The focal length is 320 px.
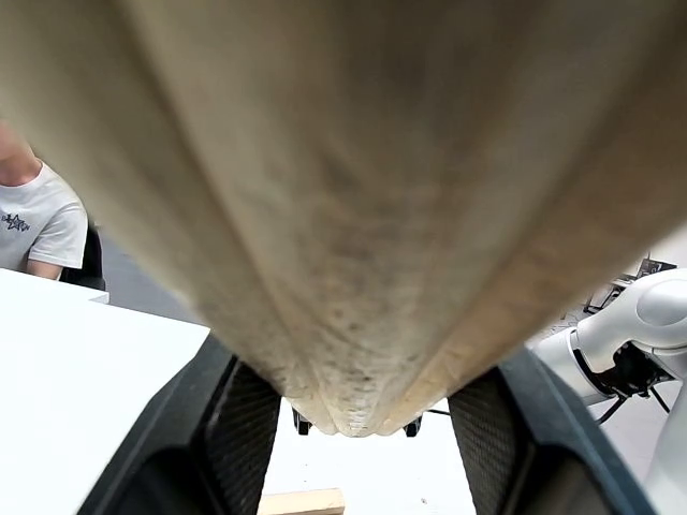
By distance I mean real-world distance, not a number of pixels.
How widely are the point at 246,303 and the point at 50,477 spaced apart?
1.357 feet

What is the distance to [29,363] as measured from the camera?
443mm

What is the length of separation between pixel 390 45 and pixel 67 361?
0.616 meters

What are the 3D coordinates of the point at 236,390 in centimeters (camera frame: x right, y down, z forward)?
(-2.2, 2.1, 6.1)

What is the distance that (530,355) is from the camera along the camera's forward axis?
66 millimetres

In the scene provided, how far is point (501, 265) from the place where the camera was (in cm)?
4.3

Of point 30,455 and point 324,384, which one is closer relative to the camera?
point 324,384

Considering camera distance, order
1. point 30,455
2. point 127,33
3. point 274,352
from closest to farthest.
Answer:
point 127,33 < point 274,352 < point 30,455

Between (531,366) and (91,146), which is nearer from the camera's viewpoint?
(91,146)

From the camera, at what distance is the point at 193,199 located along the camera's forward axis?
39 millimetres

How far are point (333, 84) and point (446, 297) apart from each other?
1.21 inches

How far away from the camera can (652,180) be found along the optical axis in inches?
1.40

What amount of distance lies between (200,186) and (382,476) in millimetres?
437

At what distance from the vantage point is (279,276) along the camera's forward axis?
0.046 metres

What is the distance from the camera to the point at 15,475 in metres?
0.295

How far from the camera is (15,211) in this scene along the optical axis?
2.777 feet

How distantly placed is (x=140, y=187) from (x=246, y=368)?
39 mm

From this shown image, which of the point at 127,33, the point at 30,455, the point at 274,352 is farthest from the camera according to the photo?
the point at 30,455

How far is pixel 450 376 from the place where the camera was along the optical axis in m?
0.066

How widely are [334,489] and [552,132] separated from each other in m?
0.397

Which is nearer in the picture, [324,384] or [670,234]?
[670,234]

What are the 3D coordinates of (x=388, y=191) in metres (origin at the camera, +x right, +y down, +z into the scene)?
(0.004, -0.010, 0.036)

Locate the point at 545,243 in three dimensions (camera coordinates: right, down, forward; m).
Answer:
(0.024, -0.004, 0.040)
